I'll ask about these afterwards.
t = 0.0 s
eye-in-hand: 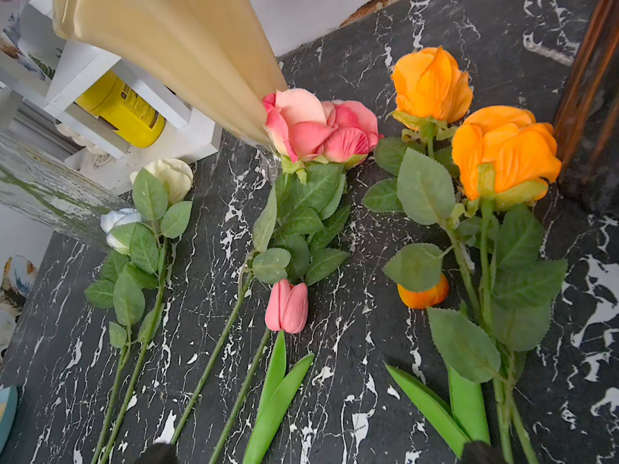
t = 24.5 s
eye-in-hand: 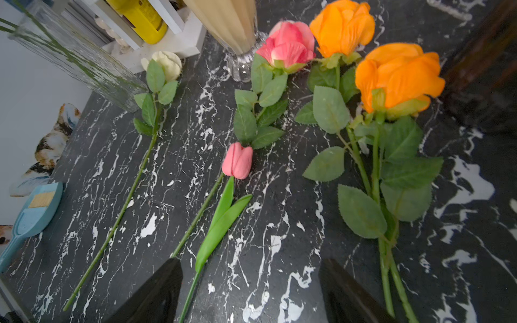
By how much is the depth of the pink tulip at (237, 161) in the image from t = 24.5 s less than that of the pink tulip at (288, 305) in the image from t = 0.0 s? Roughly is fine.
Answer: 6 cm
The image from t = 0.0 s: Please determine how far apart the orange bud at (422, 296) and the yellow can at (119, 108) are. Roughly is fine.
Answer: 52 cm
